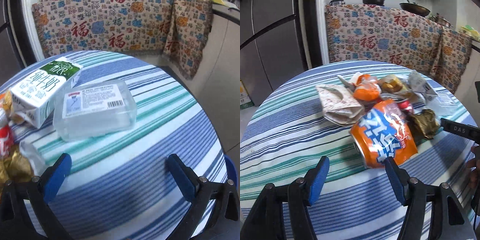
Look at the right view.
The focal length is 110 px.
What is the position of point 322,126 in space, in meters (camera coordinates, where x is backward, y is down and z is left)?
(-0.195, 0.010, 0.067)

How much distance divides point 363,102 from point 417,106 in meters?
0.134

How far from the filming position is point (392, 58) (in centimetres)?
82.5

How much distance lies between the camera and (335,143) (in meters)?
0.174

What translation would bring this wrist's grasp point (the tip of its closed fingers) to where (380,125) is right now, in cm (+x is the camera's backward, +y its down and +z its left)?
(-0.4, -3.6, -2.9)

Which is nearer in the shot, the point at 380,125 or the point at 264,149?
the point at 380,125

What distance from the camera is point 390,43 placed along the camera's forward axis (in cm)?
72.2

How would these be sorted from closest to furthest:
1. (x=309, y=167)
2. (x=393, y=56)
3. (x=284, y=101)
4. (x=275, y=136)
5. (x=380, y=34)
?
1. (x=309, y=167)
2. (x=275, y=136)
3. (x=284, y=101)
4. (x=380, y=34)
5. (x=393, y=56)

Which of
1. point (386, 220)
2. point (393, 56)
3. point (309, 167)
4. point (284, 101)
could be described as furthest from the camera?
point (393, 56)

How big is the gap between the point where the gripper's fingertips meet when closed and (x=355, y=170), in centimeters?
3.3

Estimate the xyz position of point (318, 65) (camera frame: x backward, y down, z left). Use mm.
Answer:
(-763, -429, 312)

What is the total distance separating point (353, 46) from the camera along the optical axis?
2.420ft

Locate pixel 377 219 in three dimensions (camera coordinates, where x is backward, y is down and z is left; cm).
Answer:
(-9.9, 12.4, -2.3)

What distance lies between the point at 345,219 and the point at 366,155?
89 millimetres

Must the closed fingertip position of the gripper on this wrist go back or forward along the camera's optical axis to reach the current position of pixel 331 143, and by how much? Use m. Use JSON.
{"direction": "forward", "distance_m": 0.046}

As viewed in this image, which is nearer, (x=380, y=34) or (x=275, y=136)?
(x=275, y=136)

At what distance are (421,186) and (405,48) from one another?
0.996 m

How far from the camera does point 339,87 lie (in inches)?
8.08

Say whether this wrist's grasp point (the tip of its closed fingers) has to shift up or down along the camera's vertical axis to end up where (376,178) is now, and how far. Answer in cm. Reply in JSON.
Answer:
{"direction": "down", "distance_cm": 3.7}

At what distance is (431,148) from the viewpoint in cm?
16.8

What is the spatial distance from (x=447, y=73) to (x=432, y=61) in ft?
0.667

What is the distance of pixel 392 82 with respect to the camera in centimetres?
21.7

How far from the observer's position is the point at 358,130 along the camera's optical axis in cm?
13.1

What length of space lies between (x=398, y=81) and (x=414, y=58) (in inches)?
34.02

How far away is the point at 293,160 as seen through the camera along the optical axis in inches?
5.82

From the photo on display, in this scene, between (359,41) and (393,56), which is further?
(393,56)

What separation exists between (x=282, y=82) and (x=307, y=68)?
0.292m
